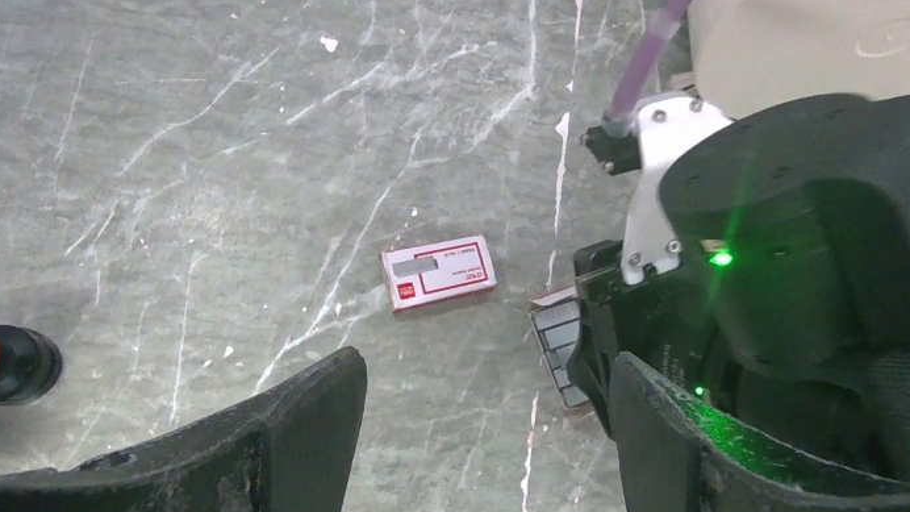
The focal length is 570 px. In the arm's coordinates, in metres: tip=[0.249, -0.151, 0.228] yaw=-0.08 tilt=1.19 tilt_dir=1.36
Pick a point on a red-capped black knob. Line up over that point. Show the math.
Red-capped black knob: at (4, 357)
Spot straight below the gripper: (392, 418)
Offset right in the image: about -0.196 m
Offset up in the image: about 0.020 m
Image right, in the arm's axes = (cos(yaw), sin(yaw)) = (cos(-0.08), sin(-0.08)) = (0.997, -0.080)
Image up, in the arm's axes = (-sin(yaw), cos(yaw)) = (0.080, 0.997)
Move = offset right * image right + offset up * image up = -0.196 * (0.997, -0.080) + 0.020 * (0.080, 0.997) = (-0.194, 0.036) m
Goal = tip + move = (0.249, -0.151) + (-0.194, 0.036) = (0.055, -0.115) m
Distance to move = sqrt((-0.194)^2 + 0.036^2) = 0.197 m
Lined up to begin with (within 0.02 m)? 0.197 >= 0.02, so no
